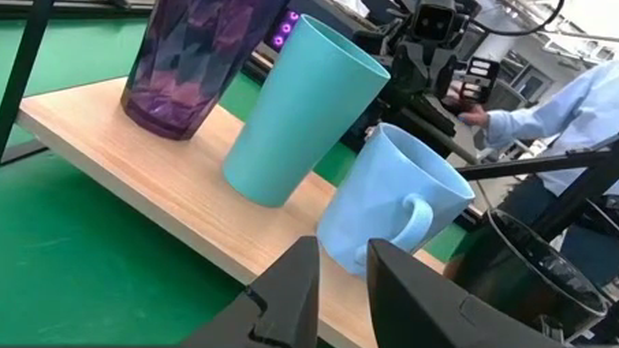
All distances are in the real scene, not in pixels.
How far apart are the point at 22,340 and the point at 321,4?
975mm

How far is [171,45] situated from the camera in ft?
0.998

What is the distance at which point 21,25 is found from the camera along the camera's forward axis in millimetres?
428

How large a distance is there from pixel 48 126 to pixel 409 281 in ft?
0.867

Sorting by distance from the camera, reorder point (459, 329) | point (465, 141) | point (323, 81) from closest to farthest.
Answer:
point (459, 329), point (323, 81), point (465, 141)

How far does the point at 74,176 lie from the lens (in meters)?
0.306

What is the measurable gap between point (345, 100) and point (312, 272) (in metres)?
0.230

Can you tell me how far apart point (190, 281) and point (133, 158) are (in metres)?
0.090

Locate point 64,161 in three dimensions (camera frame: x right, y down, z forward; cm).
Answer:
(-17.5, -0.9, 31.2)

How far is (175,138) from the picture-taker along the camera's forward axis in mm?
346

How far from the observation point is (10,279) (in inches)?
8.71

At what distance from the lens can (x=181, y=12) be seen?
0.968ft

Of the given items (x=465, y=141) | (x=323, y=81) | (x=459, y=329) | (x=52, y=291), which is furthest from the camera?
(x=465, y=141)

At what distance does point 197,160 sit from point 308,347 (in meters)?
0.286

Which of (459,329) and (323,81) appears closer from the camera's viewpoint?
(459,329)

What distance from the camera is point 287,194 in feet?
1.155

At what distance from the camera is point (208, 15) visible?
29.1 centimetres

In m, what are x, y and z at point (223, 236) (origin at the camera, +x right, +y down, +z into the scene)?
(-0.056, 0.041, 0.284)

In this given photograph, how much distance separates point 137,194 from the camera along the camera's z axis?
0.270 m

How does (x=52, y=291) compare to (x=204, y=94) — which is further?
(x=204, y=94)

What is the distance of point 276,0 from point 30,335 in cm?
24.4

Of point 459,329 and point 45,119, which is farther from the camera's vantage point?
point 45,119

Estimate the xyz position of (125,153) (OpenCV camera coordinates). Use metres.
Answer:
(-0.123, -0.014, 0.293)
